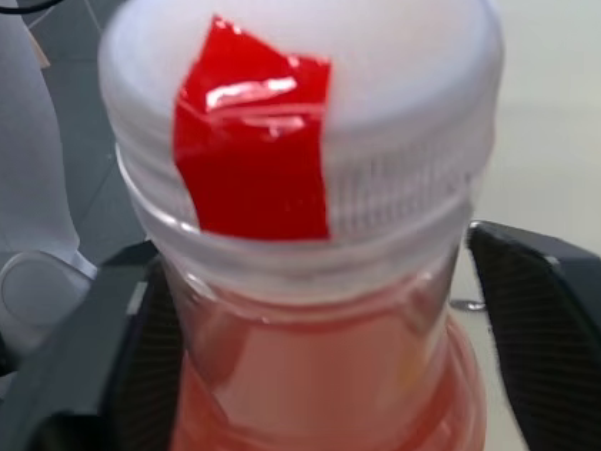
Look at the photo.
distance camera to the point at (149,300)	6.9 cm
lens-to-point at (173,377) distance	8.0 cm
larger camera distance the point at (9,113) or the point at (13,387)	the point at (9,113)
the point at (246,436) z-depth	9.1 cm
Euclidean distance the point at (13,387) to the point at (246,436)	4.1 cm
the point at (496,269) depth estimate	9.1 cm
